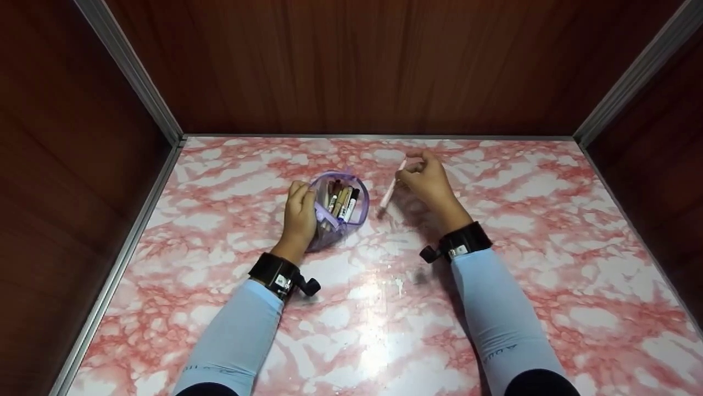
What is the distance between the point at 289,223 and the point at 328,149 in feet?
0.98

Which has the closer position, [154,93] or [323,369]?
[323,369]

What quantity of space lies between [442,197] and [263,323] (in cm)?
39.1

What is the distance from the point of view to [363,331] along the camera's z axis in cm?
53.0

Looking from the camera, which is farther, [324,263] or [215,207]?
[215,207]

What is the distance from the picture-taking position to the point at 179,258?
61.2cm

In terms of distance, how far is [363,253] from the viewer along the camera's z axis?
2.026 feet

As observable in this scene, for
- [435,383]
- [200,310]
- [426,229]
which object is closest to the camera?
[435,383]

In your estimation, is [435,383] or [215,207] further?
[215,207]

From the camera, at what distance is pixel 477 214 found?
2.224 feet

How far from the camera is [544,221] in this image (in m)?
0.66

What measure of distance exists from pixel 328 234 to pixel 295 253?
80 mm

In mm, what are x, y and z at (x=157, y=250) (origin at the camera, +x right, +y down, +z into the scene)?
(-406, 106, 623)

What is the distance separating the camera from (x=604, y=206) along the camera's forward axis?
68.8cm

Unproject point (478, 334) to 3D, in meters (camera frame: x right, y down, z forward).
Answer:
(0.223, 0.225, 0.487)

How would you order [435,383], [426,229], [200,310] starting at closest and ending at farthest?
[435,383] → [200,310] → [426,229]

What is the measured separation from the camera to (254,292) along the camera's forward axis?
0.50 metres

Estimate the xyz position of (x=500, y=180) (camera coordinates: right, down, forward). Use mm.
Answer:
(393, -50, 735)

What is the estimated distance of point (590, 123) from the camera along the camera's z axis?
0.81 metres

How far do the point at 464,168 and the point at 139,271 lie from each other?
0.79 metres

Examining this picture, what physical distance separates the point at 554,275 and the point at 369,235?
0.39 metres

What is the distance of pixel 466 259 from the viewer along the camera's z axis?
1.665 ft

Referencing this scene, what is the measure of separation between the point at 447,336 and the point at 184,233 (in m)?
0.58
